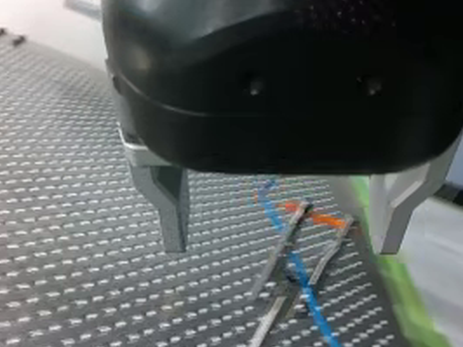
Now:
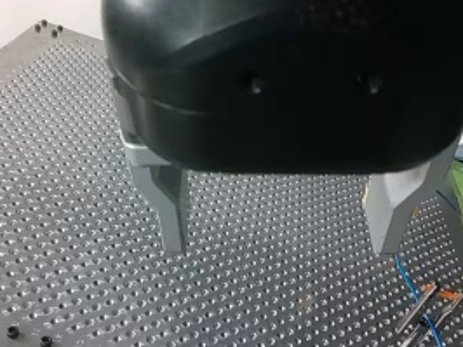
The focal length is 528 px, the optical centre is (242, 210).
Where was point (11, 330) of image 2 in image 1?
out of view
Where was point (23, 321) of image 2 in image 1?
out of view
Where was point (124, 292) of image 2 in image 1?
out of view
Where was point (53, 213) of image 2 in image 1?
out of view
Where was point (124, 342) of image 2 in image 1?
out of view
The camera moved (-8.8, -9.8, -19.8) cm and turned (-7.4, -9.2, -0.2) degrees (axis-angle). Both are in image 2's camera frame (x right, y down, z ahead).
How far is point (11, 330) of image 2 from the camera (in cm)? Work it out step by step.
Match in image 1: out of view, so can't triangulate
Estimated depth ≈ 47.3 cm
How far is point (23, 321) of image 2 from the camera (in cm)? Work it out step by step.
Match in image 1: out of view, so can't triangulate
Estimated depth ≈ 48.4 cm
